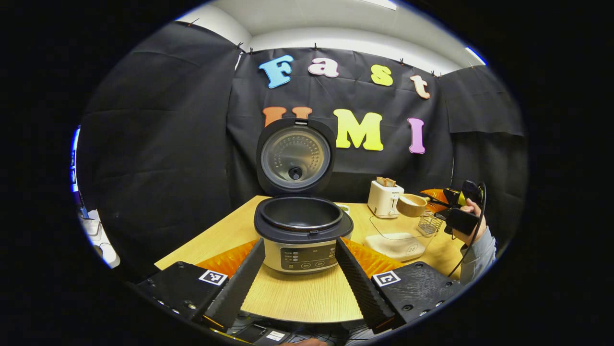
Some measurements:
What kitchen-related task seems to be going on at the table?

Handling kitchen items with grippers

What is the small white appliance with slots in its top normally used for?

It is normally used for toasting slices of bread.

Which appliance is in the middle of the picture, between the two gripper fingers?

A rice cooker

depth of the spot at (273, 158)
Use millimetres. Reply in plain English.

I'd say 399 millimeters.

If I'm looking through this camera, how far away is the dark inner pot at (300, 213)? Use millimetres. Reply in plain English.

Looks like 418 millimeters.

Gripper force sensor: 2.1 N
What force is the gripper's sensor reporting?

The gripper's force sensor is reporting 2.1 N.

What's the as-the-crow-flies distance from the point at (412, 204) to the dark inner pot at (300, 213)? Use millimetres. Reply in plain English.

Around 296 millimeters.

